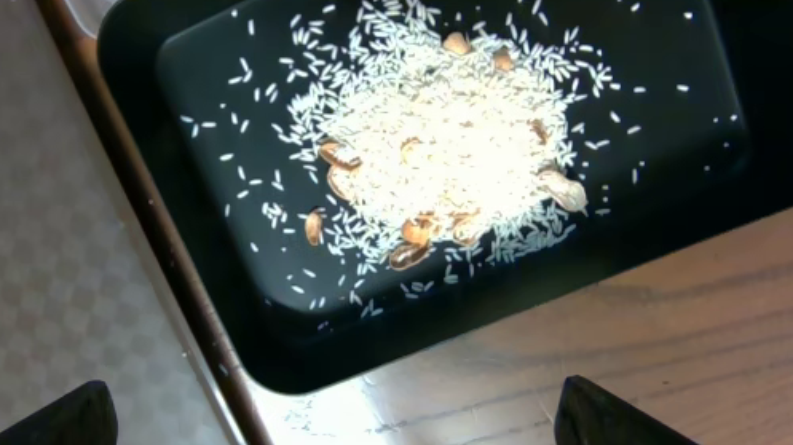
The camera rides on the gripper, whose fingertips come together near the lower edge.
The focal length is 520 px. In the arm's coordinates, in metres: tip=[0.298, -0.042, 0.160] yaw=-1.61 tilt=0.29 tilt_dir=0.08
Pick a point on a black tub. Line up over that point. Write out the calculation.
Black tub: at (733, 144)
Where the gripper would land: (339, 258)
Gap right in the picture ≈ 0.188 m
Gap up in the picture ≈ 0.059 m
Picture right, in the arm's axes = (cos(yaw), sin(yaw)) = (cos(-1.61), sin(-1.61)) = (-0.039, -0.999)
Picture up, in the arm's axes = (-sin(yaw), cos(yaw)) = (0.999, -0.039)
Move = gap right * picture right + gap up * picture up = 0.188 * (-0.039, -0.999) + 0.059 * (0.999, -0.039) = (0.052, -0.190) m
New position = tip + move = (0.298, -0.042) + (0.052, -0.190) = (0.350, -0.232) m
Distance to move = sqrt(0.052^2 + (-0.190)^2) = 0.197 m
Lined up before moving (within 0.02 m)? 0.197 >= 0.02, so no
